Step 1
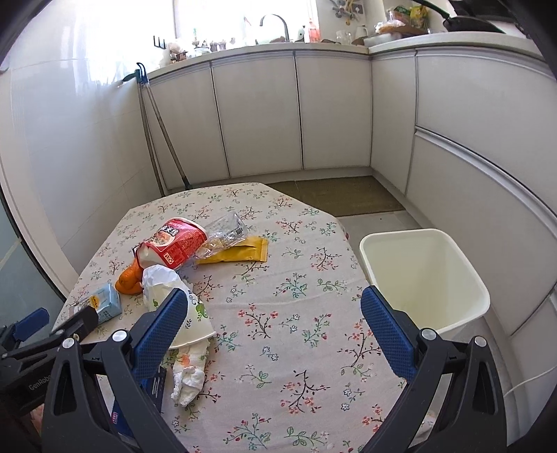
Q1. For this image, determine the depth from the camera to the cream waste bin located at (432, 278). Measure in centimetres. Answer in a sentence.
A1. I'd estimate 39.0 cm.

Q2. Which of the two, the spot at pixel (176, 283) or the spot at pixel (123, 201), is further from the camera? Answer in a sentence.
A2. The farther one is the spot at pixel (123, 201).

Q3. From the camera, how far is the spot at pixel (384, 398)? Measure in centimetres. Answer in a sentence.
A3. It's roughly 15.8 cm from the lens.

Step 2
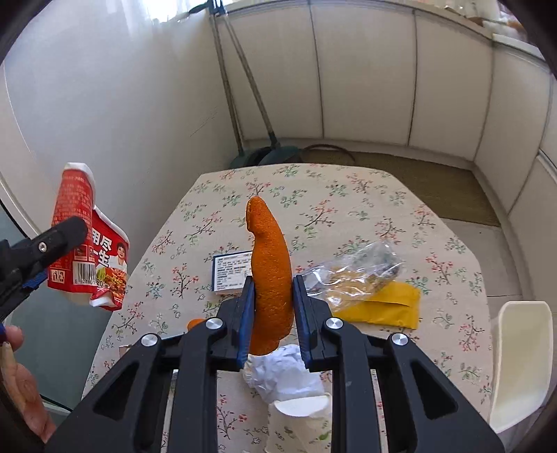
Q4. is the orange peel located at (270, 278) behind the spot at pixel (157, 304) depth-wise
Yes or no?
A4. no

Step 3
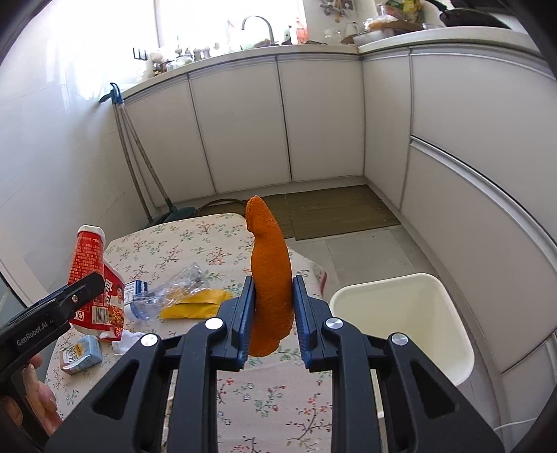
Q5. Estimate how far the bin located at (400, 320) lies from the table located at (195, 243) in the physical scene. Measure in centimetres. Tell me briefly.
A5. ~50.4 cm

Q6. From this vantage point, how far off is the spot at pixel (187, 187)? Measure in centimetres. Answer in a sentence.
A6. Its depth is about 106.4 cm.

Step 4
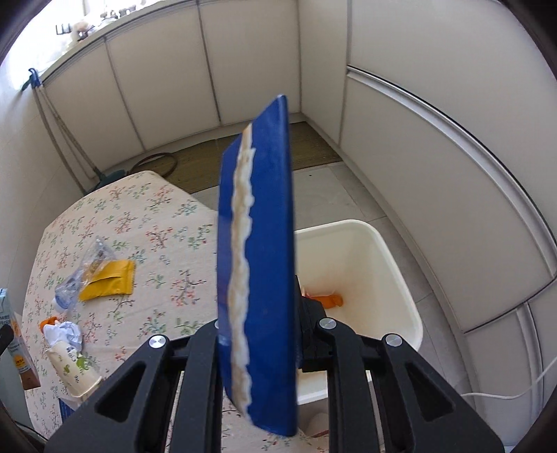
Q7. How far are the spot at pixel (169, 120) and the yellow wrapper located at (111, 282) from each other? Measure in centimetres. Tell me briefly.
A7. Around 82.7 cm.

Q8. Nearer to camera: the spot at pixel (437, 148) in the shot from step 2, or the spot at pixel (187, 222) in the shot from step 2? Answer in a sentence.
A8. That would be the spot at pixel (187, 222) in the shot from step 2.

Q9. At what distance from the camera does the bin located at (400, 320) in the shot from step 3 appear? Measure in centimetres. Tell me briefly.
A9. Around 38.5 cm.

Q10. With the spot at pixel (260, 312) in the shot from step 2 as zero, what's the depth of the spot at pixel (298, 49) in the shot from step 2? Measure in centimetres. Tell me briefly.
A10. 50.0 cm more distance.

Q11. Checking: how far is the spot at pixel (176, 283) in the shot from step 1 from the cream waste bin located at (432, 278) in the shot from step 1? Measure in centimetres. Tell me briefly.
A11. Best guess: 51.2 cm.

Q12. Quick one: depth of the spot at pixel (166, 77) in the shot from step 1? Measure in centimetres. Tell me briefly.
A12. Roughly 77.4 cm from the viewpoint.

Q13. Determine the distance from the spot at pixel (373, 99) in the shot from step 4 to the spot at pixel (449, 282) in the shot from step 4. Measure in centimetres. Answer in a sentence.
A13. My estimate is 50.0 cm.

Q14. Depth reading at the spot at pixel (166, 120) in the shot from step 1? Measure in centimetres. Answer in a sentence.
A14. It's roughly 90.7 cm from the lens.

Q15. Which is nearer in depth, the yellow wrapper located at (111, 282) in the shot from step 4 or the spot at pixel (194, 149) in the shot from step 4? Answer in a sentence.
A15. The yellow wrapper located at (111, 282) in the shot from step 4 is nearer the lens.

